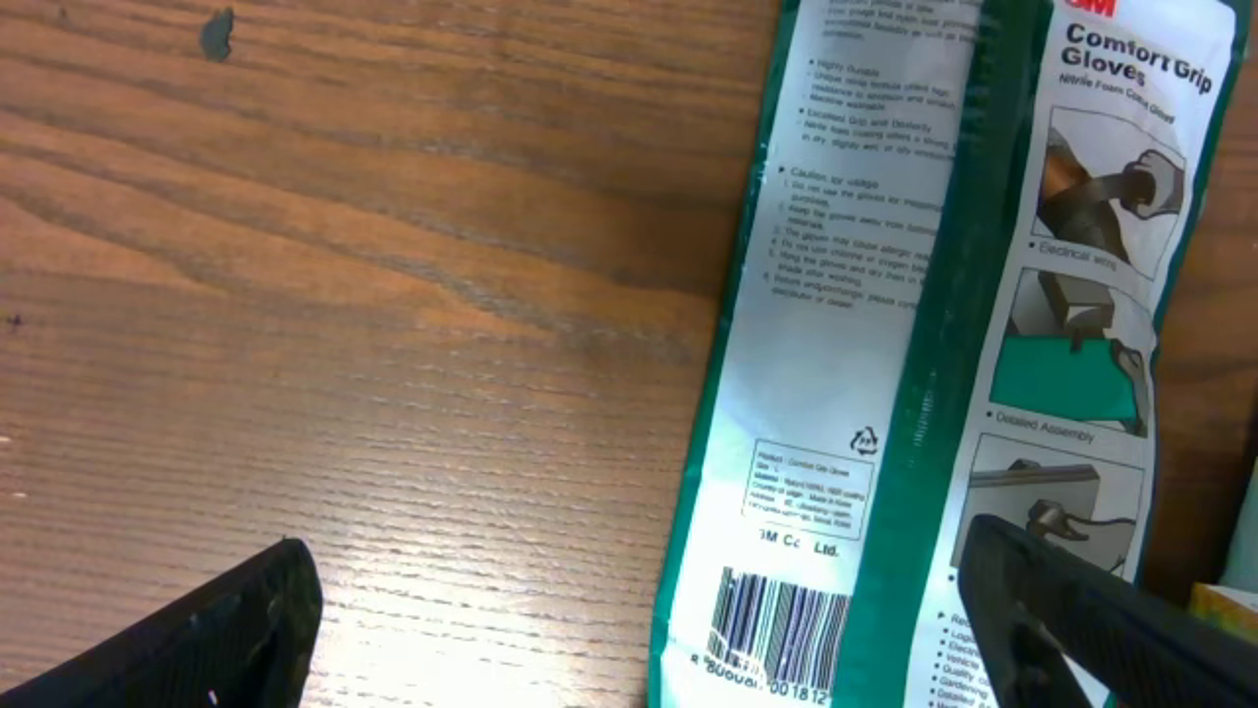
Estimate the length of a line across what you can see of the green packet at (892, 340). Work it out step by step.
Actual size ≈ 12.3 cm
Edges: (722, 306), (1152, 394)
Apparent size = √((1152 - 722)² + (394 - 306)²) = 439 px
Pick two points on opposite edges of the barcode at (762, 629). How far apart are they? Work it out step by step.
Actual size ≈ 3.6 cm
Edges: (711, 618), (837, 647)
Apparent size = √((837 - 711)² + (647 - 618)²) = 129 px
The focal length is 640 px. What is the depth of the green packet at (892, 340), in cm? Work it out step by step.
Depth = focal length · actual size / apparent size = 640 · 12.3 / 439 = 17.9 cm
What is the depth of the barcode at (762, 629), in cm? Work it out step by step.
Depth = focal length · actual size / apparent size = 640 · 3.6 / 129 = 17.9 cm
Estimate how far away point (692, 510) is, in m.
0.18
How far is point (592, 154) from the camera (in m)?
0.20
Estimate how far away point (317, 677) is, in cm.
19.0
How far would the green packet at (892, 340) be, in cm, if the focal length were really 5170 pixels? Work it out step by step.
Depth = focal length · actual size / apparent size = 5170 · 12.3 / 439 = 144.9 cm
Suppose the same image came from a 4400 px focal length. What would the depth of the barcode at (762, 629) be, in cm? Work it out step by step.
Depth = focal length · actual size / apparent size = 4400 · 3.6 / 129 = 122.8 cm
